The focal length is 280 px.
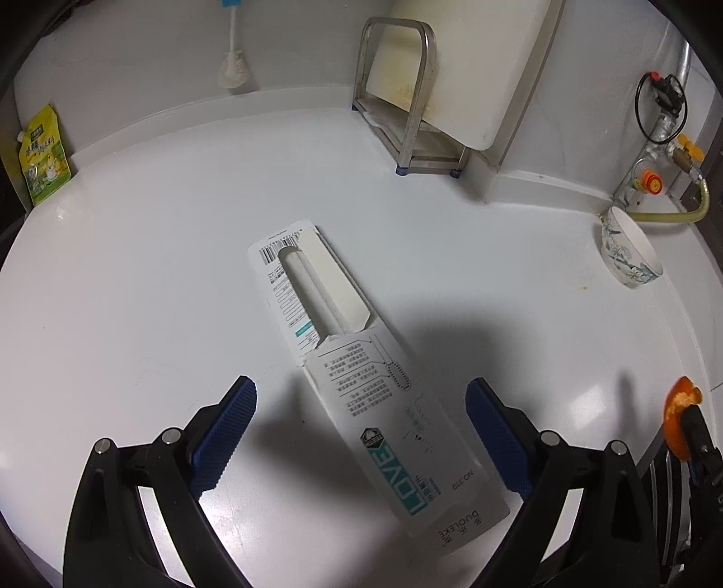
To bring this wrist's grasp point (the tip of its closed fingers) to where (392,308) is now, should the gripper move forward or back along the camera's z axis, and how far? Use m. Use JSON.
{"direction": "forward", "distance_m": 0.054}

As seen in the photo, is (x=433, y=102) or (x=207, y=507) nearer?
(x=207, y=507)

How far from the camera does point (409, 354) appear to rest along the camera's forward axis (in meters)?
0.17

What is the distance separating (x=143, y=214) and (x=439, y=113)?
0.983 ft

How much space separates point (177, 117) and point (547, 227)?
0.56 meters

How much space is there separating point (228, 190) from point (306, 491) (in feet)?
0.85

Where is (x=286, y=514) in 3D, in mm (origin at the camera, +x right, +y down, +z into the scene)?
(-39, 111, 111)

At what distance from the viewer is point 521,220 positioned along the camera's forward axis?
0.27 m

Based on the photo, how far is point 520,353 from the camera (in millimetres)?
179

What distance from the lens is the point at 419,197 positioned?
0.840 ft

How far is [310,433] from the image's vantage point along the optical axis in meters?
0.14

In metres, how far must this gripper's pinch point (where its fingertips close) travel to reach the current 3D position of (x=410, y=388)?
0.03

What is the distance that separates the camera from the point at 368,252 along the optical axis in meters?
0.21

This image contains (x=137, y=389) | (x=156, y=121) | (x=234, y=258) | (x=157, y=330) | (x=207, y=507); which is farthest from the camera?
(x=156, y=121)

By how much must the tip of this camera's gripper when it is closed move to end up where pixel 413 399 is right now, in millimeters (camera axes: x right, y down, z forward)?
(27, 14, 4)

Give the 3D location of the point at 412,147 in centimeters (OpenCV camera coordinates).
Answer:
(5.1, -15.7, 24.4)

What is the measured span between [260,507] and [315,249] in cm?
16.0

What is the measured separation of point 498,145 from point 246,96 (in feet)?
1.20

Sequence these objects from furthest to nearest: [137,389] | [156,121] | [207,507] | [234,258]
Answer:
[156,121] > [234,258] > [137,389] > [207,507]

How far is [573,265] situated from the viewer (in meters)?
0.24

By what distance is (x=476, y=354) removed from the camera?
0.572ft

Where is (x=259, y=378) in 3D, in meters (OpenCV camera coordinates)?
(-0.059, 0.044, 0.149)

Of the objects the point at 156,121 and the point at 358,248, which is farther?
the point at 156,121

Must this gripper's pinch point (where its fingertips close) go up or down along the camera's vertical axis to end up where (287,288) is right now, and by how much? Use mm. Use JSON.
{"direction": "up", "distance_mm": 44}

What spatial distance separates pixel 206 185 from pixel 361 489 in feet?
0.96

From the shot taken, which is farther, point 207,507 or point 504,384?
point 504,384

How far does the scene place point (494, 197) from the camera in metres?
0.27
